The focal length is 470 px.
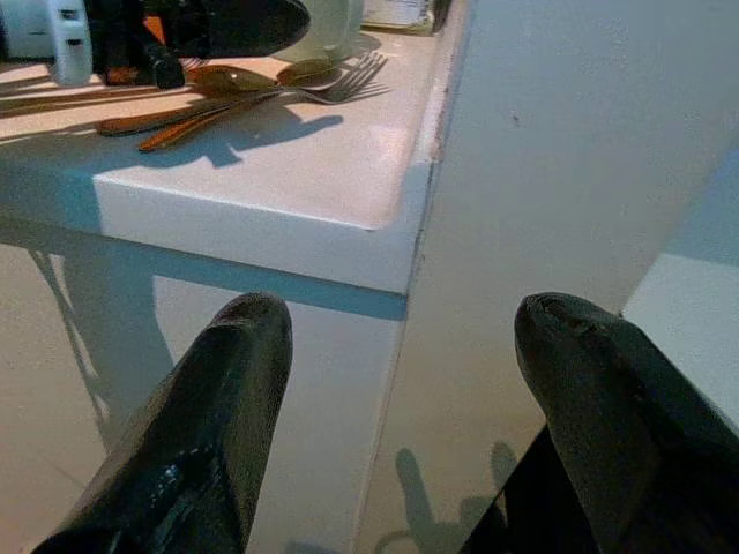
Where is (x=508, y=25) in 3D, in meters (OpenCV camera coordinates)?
(0.044, -0.078, 0.148)

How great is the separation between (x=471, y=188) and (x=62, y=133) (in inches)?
8.49

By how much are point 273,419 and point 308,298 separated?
16.5 centimetres

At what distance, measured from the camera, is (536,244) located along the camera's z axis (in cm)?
19.4

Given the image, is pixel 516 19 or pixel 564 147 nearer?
pixel 516 19

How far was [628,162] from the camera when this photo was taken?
0.166 m

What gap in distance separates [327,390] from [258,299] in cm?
22.1

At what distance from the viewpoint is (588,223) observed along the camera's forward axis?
183 millimetres

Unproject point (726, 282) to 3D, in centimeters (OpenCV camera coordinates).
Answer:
(25.4, 0.7, 33.1)

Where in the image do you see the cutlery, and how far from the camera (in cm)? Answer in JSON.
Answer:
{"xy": [249, 85], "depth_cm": 31.6}

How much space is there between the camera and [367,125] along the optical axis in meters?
0.288

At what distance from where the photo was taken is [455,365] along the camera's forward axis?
0.253 meters

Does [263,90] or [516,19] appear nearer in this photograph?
[516,19]

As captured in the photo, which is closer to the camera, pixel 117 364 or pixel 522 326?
pixel 522 326

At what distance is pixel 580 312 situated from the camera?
0.085 m

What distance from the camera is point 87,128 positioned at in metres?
0.253

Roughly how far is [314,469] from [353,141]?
0.870 feet

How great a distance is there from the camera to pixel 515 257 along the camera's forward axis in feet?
0.660
